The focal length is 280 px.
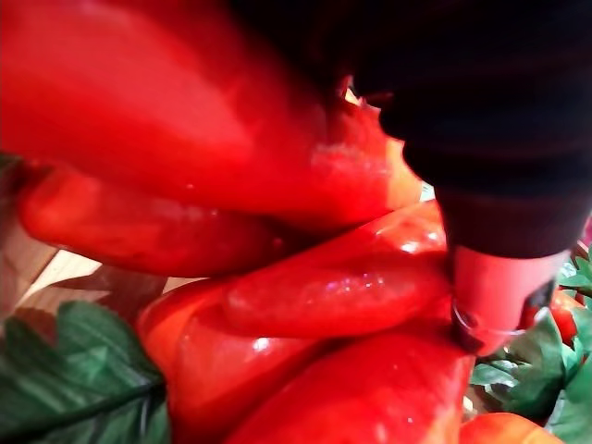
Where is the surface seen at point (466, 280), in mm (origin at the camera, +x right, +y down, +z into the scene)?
(42, 13, 72)

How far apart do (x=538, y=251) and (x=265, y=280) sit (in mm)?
64

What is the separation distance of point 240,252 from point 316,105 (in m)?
0.050

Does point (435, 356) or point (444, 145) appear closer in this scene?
point (444, 145)

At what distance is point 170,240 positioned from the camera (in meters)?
0.082

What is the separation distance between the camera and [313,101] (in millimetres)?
69

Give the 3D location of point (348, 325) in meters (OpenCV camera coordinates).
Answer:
(0.012, 0.025, 0.073)

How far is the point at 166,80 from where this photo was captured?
49mm

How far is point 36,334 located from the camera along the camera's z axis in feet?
0.283

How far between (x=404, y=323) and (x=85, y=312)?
0.103 metres

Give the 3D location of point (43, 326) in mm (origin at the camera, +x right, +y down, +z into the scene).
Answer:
(-109, 40, 116)

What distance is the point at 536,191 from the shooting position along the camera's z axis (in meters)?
0.051

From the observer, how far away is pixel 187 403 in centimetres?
7.3

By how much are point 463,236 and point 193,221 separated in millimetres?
72

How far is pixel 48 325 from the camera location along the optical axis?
0.116 m

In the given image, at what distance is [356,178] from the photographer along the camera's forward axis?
3.28 inches

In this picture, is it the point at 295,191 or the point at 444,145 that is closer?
the point at 444,145

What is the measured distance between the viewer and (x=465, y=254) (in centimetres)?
6.8

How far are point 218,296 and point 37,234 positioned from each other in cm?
5.1

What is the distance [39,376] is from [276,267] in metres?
0.075
